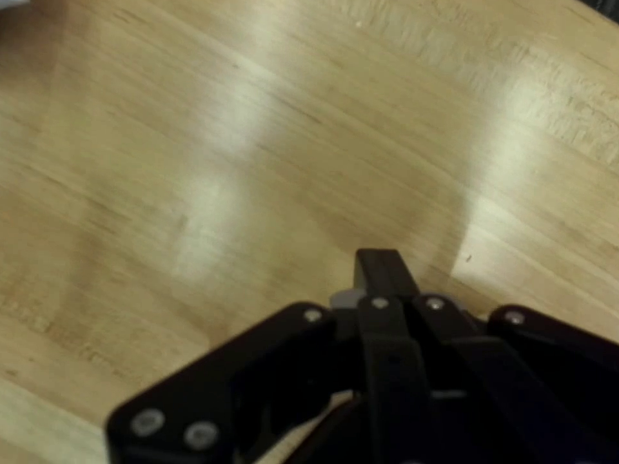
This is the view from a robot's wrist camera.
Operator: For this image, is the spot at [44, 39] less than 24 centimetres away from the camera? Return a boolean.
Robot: True
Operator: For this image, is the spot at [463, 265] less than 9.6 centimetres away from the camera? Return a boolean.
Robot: False
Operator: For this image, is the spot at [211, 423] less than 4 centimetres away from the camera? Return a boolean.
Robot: False
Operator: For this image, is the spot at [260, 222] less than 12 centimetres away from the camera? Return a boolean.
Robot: False
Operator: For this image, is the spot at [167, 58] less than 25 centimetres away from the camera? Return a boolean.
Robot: True
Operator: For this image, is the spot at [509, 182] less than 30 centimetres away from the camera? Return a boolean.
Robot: True
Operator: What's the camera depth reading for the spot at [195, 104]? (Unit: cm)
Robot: Its depth is about 19.0 centimetres.
